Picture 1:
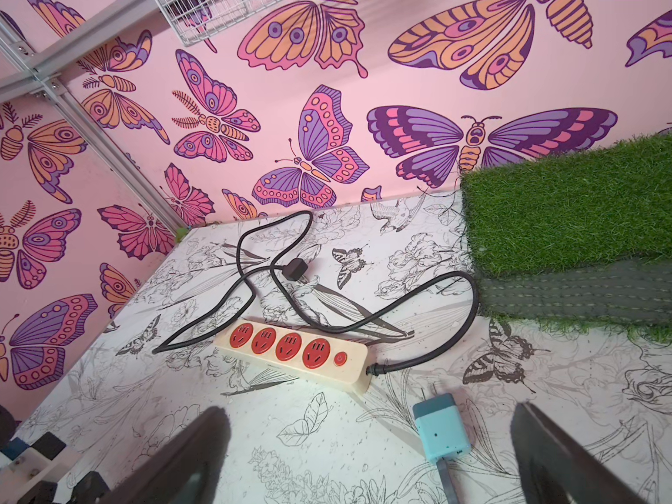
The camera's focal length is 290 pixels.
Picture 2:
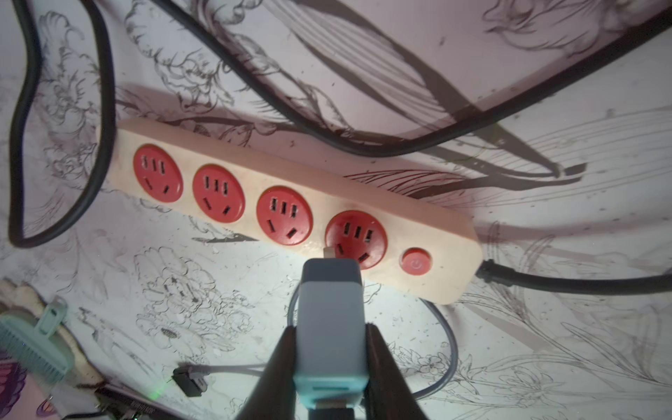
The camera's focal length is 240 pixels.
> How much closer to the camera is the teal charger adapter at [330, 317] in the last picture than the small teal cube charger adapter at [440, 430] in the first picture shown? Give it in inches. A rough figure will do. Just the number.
7
